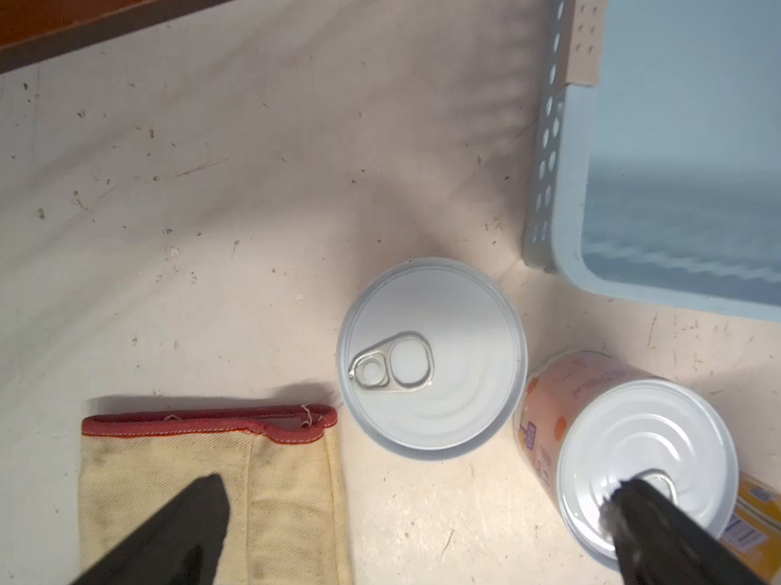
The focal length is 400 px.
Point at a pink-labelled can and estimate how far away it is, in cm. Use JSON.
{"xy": [610, 424], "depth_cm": 16.3}
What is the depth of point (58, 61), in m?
0.21
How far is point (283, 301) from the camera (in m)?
0.21
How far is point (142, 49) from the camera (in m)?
0.21
